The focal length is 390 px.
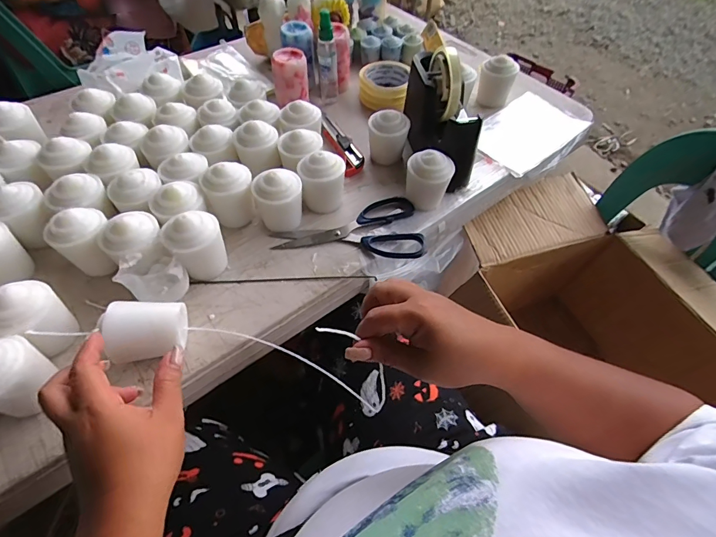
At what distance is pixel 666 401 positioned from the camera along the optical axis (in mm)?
322

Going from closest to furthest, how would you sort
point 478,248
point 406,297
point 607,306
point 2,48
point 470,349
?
point 470,349
point 406,297
point 478,248
point 607,306
point 2,48

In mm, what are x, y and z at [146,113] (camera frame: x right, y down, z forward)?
(-289, -212, 538)

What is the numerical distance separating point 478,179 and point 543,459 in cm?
40.5

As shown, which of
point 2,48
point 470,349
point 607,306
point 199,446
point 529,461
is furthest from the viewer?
point 2,48

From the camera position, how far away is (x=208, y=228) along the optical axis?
407mm

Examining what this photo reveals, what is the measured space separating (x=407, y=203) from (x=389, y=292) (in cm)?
22.7

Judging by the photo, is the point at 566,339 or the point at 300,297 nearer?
the point at 300,297

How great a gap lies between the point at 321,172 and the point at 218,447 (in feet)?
1.240

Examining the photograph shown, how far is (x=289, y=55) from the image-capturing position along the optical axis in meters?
0.572

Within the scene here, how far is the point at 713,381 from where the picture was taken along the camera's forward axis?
583 millimetres

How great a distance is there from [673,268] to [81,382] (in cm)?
78.8

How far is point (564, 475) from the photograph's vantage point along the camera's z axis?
0.222 m

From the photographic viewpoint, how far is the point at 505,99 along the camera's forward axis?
66.6 cm

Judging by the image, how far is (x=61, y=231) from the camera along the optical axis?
1.300 ft

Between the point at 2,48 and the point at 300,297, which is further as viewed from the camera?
the point at 2,48

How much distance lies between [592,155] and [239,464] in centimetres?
198.7

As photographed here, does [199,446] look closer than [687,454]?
No

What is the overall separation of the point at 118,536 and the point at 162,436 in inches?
2.31

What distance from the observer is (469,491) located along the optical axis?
0.234 meters

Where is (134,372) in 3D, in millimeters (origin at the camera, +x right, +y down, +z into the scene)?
(-221, 103, 387)

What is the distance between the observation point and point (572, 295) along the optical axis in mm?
772

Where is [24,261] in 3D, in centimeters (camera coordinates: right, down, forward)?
(-36.4, -0.7, 42.9)
